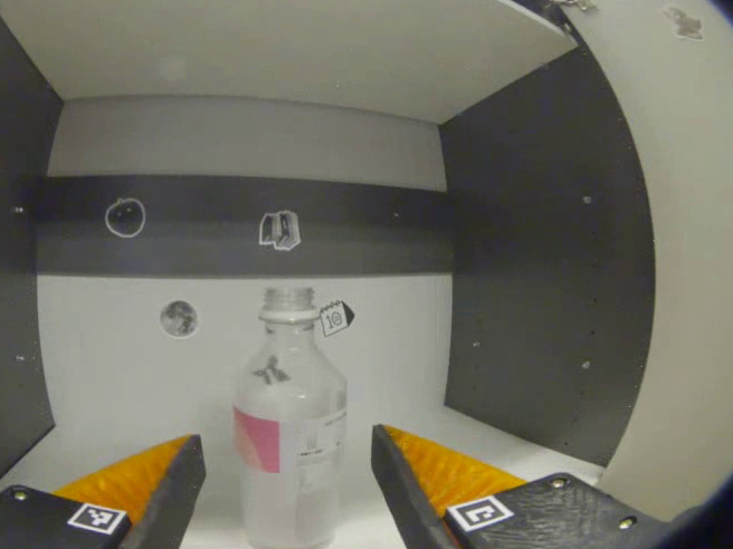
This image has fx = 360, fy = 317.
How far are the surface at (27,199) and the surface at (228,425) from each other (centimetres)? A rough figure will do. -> about 34 cm
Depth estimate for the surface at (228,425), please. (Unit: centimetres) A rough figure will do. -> about 34 cm
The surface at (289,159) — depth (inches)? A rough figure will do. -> about 15 in
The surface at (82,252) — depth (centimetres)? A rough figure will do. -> about 27 cm
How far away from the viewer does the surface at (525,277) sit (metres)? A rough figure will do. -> about 0.37 m
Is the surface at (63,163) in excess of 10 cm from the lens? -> yes
